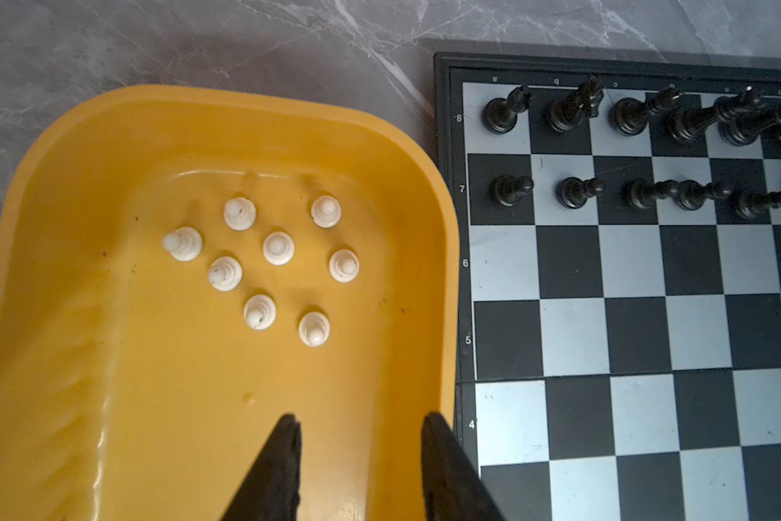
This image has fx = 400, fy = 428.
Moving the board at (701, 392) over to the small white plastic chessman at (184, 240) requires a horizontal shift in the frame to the left.
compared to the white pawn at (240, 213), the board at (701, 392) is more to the right in this shot.
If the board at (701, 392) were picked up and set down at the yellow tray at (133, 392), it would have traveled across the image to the left.
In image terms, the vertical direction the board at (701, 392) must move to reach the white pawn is up.
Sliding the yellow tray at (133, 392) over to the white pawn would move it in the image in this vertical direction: up.
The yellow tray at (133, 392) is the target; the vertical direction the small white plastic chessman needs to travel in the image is down.
